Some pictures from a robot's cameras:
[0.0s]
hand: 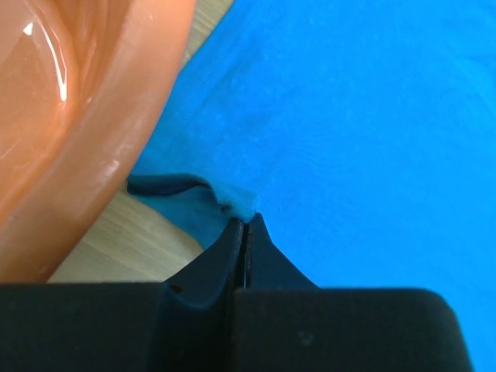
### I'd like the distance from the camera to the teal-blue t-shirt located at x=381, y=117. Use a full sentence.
In camera coordinates, the teal-blue t-shirt located at x=381, y=117 has a depth of 11.1 in.

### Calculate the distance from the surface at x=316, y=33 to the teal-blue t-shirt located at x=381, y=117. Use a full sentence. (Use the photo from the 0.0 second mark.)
The 3D distance between the surface at x=316, y=33 and the teal-blue t-shirt located at x=381, y=117 comes to 3.3 in.

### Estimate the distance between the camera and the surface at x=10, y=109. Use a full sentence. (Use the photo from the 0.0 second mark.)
The surface at x=10, y=109 has a depth from the camera of 7.0 in.

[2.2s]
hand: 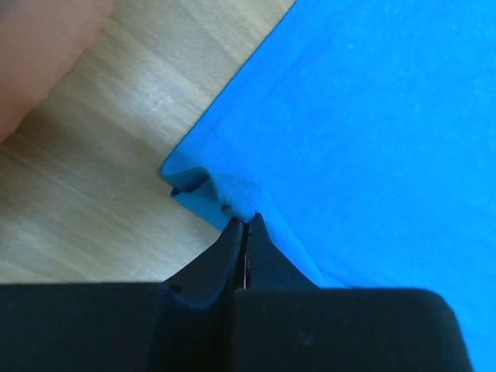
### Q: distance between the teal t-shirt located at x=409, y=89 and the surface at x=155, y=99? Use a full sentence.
The straight-line distance between the teal t-shirt located at x=409, y=89 and the surface at x=155, y=99 is 6.7 in.

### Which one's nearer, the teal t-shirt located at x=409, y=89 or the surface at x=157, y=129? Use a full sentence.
Between the teal t-shirt located at x=409, y=89 and the surface at x=157, y=129, the one that comes first in depth is the surface at x=157, y=129.

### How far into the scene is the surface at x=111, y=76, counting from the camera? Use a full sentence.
Seen from the camera, the surface at x=111, y=76 lies at a depth of 7.3 in.

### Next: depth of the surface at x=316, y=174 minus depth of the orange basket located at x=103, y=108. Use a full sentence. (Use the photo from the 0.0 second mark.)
Seen from the camera, the surface at x=316, y=174 lies further off than the orange basket located at x=103, y=108 by about 7.0 in.

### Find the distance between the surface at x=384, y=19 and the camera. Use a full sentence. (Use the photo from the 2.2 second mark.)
In camera coordinates, the surface at x=384, y=19 has a depth of 9.1 in.

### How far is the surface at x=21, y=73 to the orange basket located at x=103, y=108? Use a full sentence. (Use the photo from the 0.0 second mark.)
The distance separating the surface at x=21, y=73 and the orange basket located at x=103, y=108 is roughly 4.9 in.

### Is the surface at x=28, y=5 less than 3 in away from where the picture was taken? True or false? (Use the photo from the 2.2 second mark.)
false

